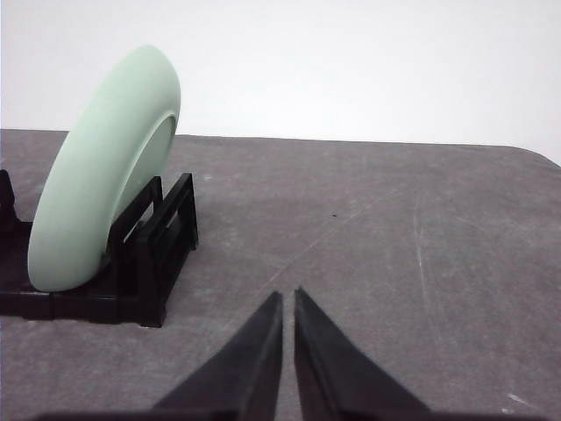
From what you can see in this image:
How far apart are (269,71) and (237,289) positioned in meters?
0.45

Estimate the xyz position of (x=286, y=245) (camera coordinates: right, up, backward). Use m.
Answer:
(-0.002, -0.037, -0.408)

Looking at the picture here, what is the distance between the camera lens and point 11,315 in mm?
306

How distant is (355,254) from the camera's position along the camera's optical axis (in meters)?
0.40

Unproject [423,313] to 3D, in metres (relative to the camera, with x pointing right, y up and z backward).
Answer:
(0.110, -0.084, -0.322)

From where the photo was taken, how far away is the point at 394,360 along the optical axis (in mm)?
279

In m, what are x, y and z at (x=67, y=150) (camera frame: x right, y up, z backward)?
(-0.119, 0.032, -0.216)

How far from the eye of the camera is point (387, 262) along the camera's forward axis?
0.39 metres

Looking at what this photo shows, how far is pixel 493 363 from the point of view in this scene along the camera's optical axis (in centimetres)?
27.9

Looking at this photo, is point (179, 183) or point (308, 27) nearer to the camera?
point (179, 183)

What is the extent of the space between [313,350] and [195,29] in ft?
2.18

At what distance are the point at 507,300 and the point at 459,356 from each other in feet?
0.29

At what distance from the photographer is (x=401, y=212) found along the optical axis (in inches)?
18.79

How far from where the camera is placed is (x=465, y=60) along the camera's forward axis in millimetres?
650

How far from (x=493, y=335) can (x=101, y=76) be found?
69.4 cm

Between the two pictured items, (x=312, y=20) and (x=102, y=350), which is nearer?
(x=102, y=350)

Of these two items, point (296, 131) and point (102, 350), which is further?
point (296, 131)

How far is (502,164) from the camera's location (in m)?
0.64

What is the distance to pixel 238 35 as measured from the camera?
25.51 inches

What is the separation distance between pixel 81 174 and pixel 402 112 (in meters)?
0.59

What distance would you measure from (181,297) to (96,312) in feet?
0.21

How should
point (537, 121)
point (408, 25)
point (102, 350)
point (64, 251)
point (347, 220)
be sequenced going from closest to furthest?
point (64, 251) → point (102, 350) → point (347, 220) → point (408, 25) → point (537, 121)

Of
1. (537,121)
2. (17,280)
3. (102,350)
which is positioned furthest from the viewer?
(537,121)
